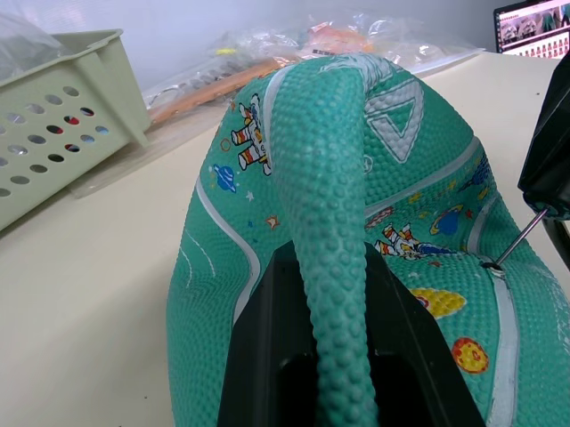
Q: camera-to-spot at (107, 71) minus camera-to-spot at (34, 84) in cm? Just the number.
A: 4.9
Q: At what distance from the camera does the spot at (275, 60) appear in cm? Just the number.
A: 51.6
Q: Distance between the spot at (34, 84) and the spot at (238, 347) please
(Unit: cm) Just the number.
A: 34.2
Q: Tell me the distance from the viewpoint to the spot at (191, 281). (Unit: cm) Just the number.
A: 13.8
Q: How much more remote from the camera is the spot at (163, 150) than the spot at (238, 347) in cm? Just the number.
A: 34.3
